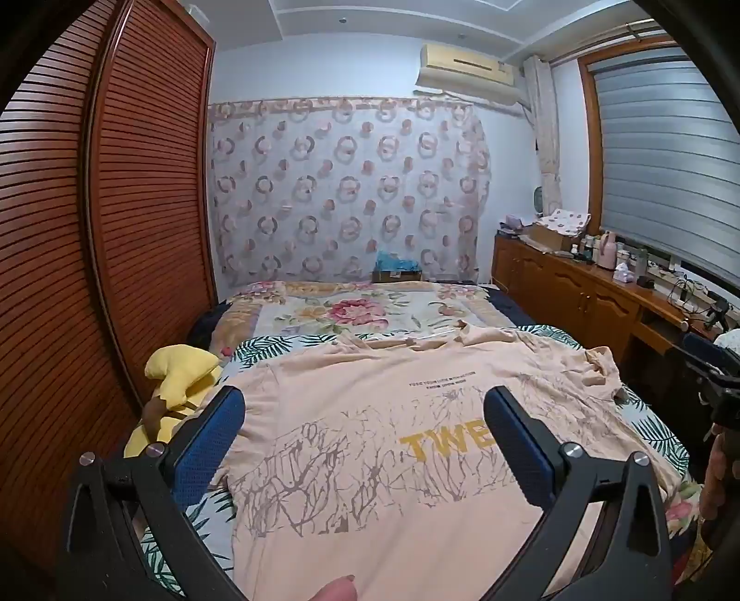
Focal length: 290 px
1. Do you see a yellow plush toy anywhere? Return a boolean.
true
